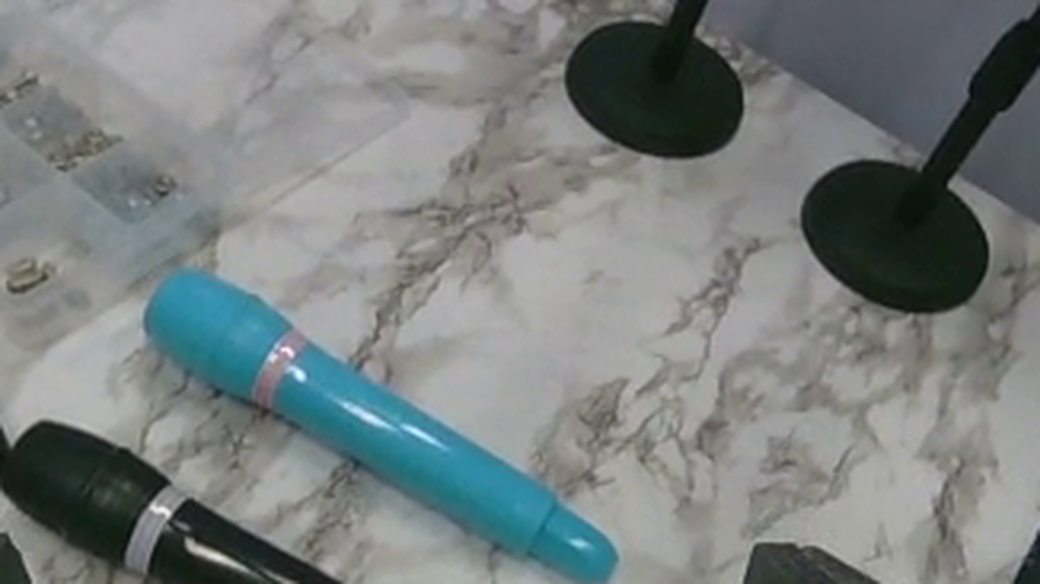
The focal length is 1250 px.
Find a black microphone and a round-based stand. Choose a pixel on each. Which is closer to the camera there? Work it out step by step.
Black microphone: at (71, 480), depth ≈ 49.2 cm
Round-based stand: at (917, 266), depth ≈ 70.0 cm
Compare the depths: 49.2 < 70.0
Answer: black microphone
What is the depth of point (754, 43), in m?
0.85
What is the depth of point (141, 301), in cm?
59.9
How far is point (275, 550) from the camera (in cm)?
49.7
